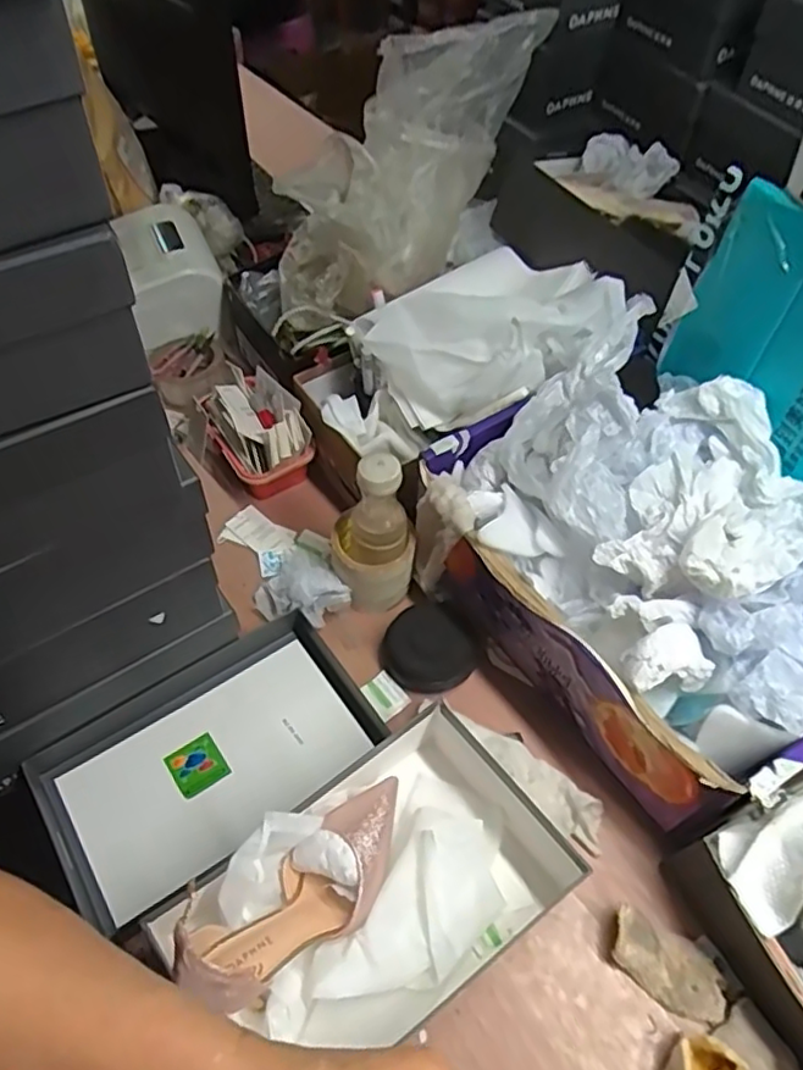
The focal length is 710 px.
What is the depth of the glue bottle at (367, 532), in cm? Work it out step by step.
Edges: (372, 454), (372, 612)
Physical span ≈ 15.8 cm
Apparent span = 612 − 454 = 158 px
Depth = focal length × physical span / apparent span = 710 × 15.8 / 158 = 71.0 cm
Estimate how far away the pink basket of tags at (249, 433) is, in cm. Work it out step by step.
Edges: (234, 373), (304, 477)
Physical span ≈ 15.2 cm
Apparent span = √((304 − 234)² + (477 − 373)²) = 125 px
Depth = focal length × physical span / apparent span = 710 × 15.2 / 125 = 86.3 cm
